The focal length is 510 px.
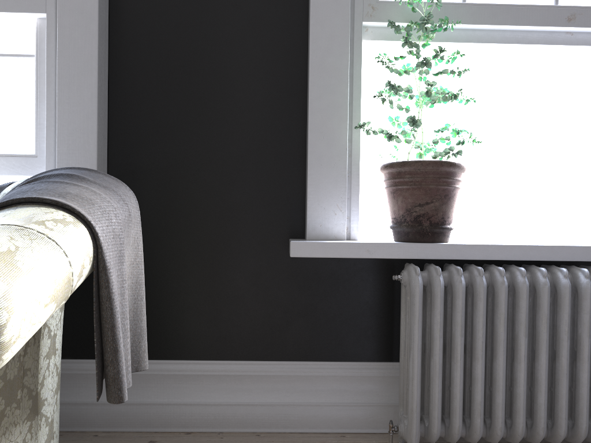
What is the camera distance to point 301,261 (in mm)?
2434

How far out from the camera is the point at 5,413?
113cm

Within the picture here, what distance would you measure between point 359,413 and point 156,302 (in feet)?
3.58

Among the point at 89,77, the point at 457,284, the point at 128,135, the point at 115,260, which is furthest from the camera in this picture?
the point at 128,135

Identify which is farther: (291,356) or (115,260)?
(291,356)

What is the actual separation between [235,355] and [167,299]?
414mm

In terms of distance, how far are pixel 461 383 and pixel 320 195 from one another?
99cm

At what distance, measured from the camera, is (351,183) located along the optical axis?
7.64 ft

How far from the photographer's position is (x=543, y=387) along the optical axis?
81.9 inches

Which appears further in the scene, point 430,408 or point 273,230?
point 273,230

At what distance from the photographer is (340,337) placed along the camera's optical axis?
2.45m

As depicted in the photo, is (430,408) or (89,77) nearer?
(430,408)

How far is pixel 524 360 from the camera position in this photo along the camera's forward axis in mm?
2076

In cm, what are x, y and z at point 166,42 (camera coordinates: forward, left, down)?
(240, 60, -88)

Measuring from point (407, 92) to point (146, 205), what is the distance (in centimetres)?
129

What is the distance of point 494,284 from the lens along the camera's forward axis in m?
2.11

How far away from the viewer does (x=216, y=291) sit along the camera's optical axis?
2.43 m

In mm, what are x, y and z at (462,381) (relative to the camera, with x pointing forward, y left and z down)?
(2076, -675, 608)

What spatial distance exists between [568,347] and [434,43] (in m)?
1.46

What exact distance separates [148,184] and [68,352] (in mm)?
876

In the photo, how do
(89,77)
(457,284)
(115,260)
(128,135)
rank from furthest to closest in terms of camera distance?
(128,135) → (89,77) → (457,284) → (115,260)

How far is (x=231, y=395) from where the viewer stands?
2.42 meters

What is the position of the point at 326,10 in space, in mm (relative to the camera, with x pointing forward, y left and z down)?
(2274, -140, -985)
